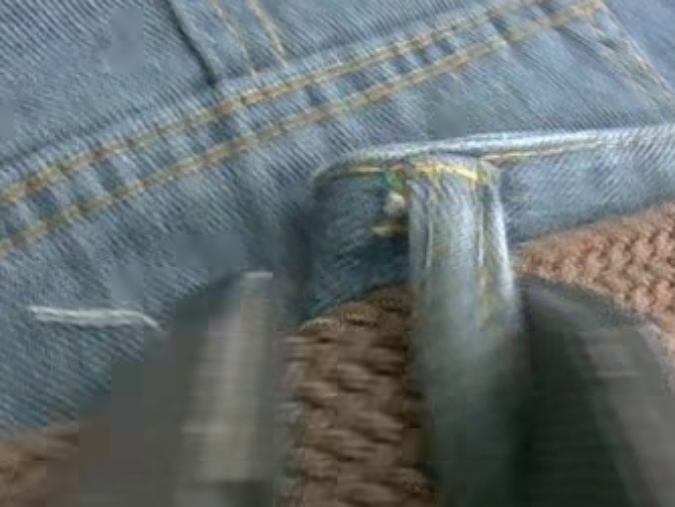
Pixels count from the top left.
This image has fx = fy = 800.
(1) Which object, pixel x=85, y=15 or pixel x=473, y=372, has more distance to the camera?
Solution: pixel x=85, y=15
(2) Please identify which of pixel x=57, y=235 and pixel x=249, y=423 is nearest the camera.
Solution: pixel x=249, y=423
(3) What's the camera depth reading for pixel x=249, y=279?
Solution: 90 mm
(4) Pixel x=473, y=372 and pixel x=85, y=15: distance?
Solution: 80 mm
